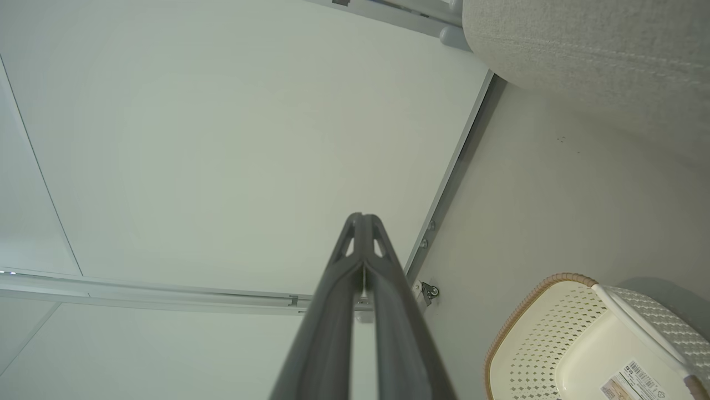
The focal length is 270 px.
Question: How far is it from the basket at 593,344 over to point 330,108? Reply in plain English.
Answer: That's roughly 72.7 cm.

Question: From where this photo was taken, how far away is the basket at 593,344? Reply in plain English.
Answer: About 43.2 cm from the camera.

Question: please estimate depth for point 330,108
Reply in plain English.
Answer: Point 330,108 sits about 72.1 cm away.

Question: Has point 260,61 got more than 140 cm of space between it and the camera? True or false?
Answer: False

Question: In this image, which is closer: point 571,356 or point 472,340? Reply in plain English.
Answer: Looks like point 571,356.

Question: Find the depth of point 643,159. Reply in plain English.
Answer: The depth is 40.8 cm.

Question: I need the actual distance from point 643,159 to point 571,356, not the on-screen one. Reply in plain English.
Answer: Best guess: 34.8 cm.

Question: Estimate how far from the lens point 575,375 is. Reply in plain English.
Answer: It's 45.2 cm away.

